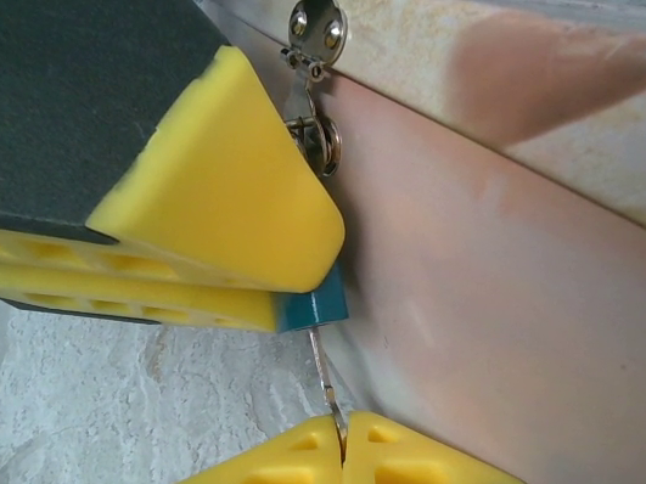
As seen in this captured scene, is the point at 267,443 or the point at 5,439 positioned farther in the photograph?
the point at 5,439

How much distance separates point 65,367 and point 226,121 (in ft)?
0.751

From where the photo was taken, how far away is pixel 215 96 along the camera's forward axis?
66 mm

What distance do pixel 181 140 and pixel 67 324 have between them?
24.6 cm

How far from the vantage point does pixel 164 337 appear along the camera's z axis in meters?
0.244

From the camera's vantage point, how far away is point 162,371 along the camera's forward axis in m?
0.229

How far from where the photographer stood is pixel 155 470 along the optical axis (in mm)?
194

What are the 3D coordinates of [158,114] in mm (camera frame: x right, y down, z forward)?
(-21, -16, 62)

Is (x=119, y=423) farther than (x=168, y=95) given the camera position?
Yes

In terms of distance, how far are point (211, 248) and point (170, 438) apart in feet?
0.544

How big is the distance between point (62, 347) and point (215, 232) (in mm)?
231

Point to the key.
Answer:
(325, 376)

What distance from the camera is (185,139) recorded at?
0.063 meters

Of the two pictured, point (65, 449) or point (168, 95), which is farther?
point (65, 449)

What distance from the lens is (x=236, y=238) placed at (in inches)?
2.83

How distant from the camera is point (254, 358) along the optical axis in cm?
22.3

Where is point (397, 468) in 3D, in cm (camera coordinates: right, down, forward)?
(1.1, 3.5, 7.1)

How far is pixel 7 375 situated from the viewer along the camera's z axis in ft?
0.821
